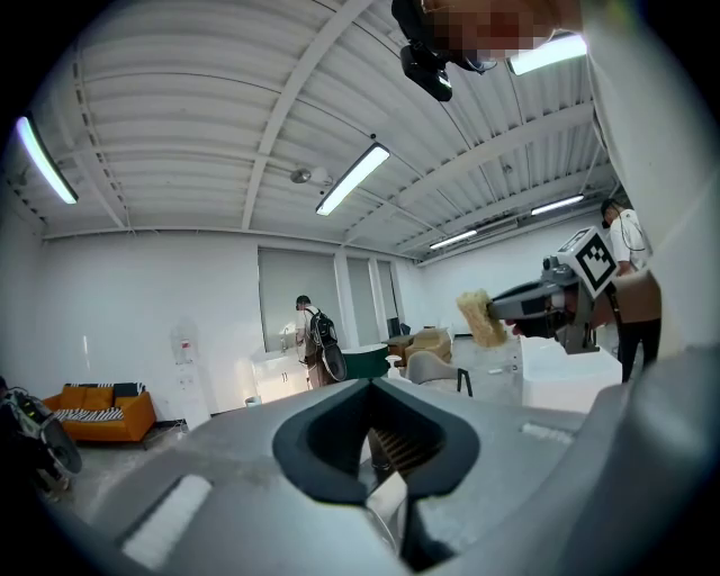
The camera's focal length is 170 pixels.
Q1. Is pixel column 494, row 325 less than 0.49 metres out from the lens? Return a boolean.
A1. True

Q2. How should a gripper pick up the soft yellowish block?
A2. Squeeze gently around its middle.

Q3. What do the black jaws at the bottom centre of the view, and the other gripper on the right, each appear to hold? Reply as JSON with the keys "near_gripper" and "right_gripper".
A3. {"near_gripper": "thin pale item, unclear", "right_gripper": "yellowish sponge-like block"}

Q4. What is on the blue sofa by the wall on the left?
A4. The sofa on the left is orange, not blue, and it has cushions and black-and-white striped fabric on it.

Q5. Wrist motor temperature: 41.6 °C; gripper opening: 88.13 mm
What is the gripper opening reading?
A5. The gripper opening reads 88.13 mm.

